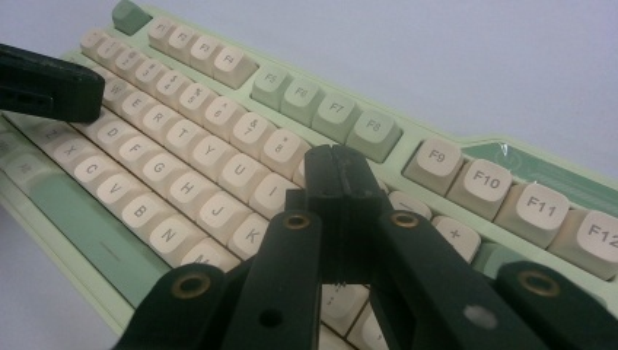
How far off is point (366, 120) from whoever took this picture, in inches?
Point (366, 120) sits about 5.3 in away.
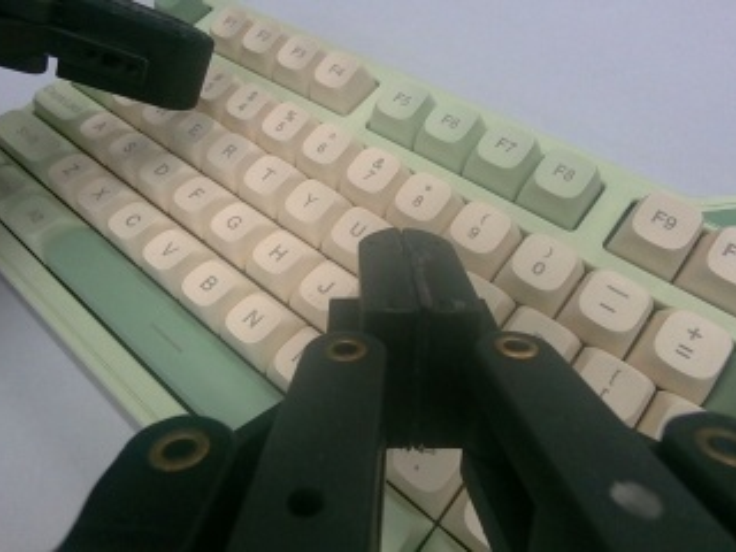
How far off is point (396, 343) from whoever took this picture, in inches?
Point (396, 343) sits about 3.1 in away.
